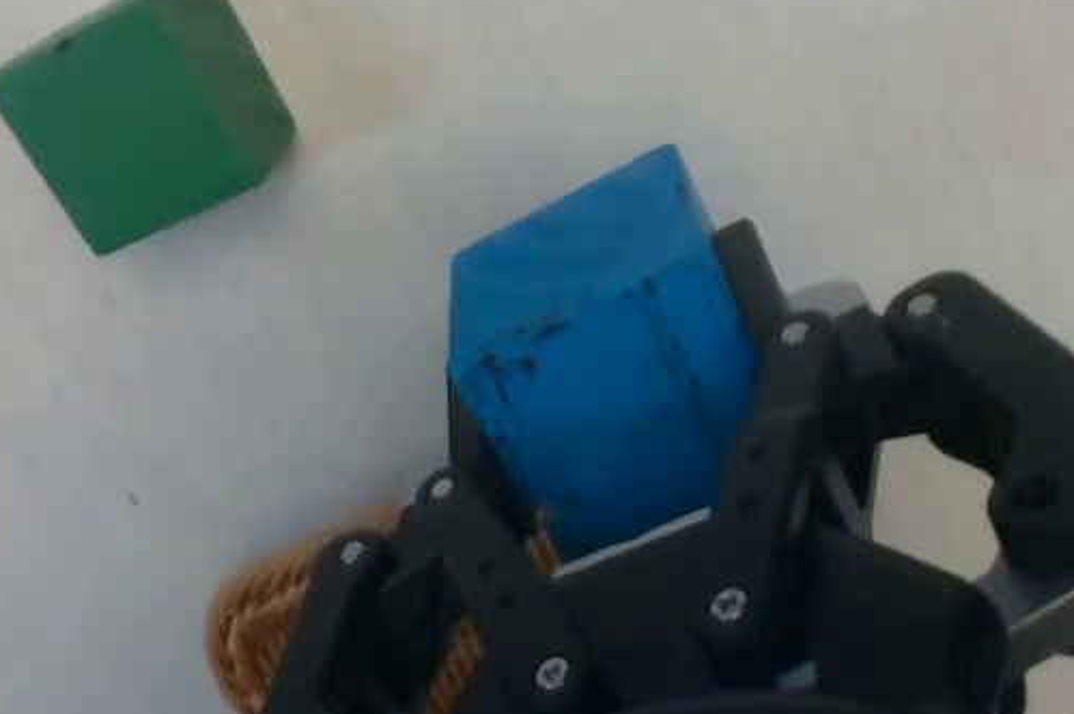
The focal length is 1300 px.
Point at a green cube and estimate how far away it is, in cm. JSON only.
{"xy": [140, 112], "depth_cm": 31.5}
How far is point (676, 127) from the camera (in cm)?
35.5
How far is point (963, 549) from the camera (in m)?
0.419
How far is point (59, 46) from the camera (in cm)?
30.8
